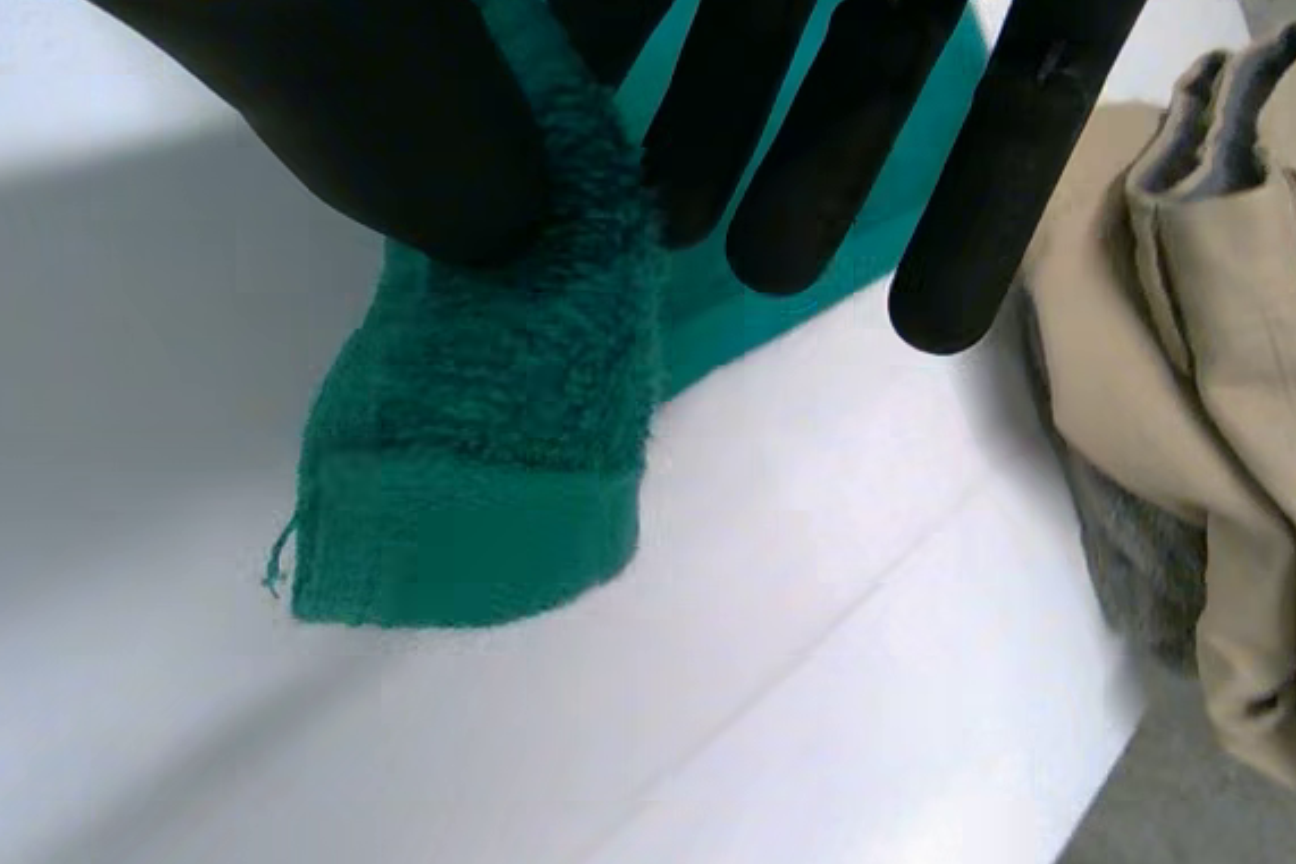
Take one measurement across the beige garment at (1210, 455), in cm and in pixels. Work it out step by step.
True size ≈ 26.6 cm
Edges: (1210, 55), (1210, 715)
Size in pixels = 715 - 55 = 660 px
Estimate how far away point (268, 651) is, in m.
0.19
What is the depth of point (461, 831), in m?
0.22
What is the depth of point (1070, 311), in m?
0.28
